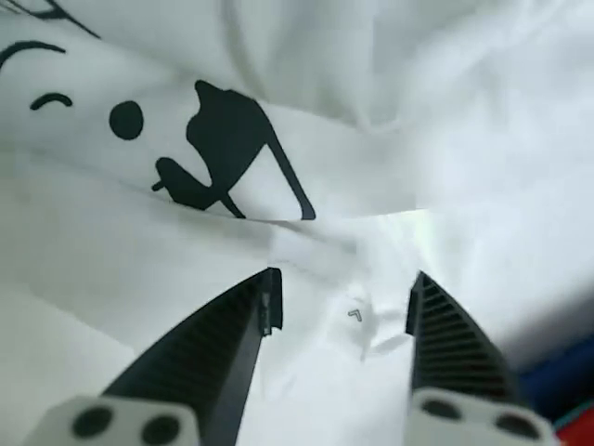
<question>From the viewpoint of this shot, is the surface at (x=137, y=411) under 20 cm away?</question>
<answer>yep</answer>
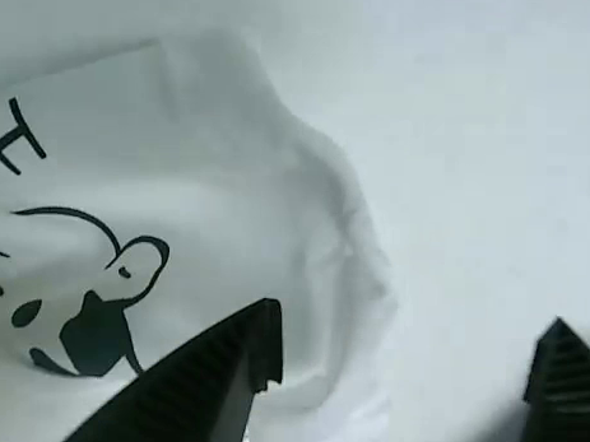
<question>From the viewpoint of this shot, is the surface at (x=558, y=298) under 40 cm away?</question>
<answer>yep</answer>
